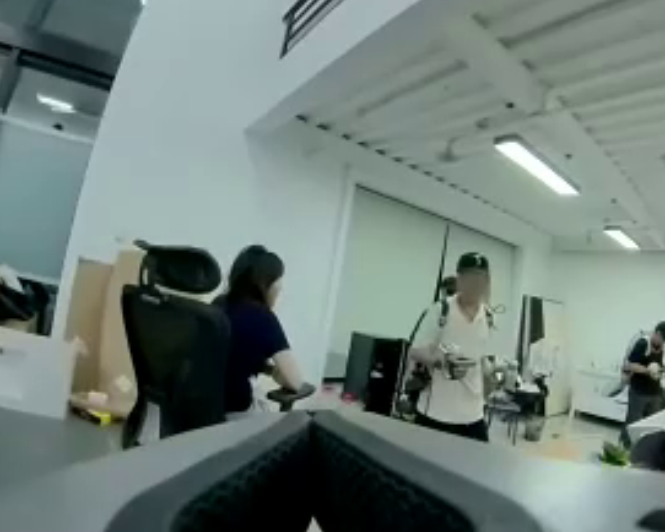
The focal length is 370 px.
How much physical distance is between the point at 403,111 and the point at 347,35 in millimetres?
1176

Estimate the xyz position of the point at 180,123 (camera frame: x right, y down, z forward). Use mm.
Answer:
(-1266, -1182, 2795)

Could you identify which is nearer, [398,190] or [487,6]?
[487,6]

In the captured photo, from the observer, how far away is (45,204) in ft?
8.31

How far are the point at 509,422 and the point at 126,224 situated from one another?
5.16 metres

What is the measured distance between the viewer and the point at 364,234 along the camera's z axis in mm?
4077

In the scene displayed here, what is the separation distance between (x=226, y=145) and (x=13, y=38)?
7.129ft

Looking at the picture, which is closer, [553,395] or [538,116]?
[538,116]

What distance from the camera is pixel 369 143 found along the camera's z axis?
368.7 centimetres

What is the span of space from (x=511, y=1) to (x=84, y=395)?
139.37 inches

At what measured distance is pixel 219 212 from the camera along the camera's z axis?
9.976 feet

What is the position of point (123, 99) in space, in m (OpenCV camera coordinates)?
(-1.666, -1.325, 2.522)

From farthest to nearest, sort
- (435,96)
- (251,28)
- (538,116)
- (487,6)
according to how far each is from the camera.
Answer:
(251,28) → (435,96) → (538,116) → (487,6)

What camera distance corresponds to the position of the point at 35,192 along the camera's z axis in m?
2.48

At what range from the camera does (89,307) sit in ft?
8.07

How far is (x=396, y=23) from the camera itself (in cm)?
154.2

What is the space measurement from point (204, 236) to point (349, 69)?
5.853 feet

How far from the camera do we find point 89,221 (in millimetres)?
2467

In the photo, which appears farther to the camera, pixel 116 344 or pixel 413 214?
pixel 413 214

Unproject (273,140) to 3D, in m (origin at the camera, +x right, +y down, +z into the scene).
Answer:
(-0.542, -1.163, 3.278)

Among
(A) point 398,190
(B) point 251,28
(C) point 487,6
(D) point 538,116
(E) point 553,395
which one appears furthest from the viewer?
(E) point 553,395

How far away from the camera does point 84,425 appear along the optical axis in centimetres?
201.0

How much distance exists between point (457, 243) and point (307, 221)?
2.40 m
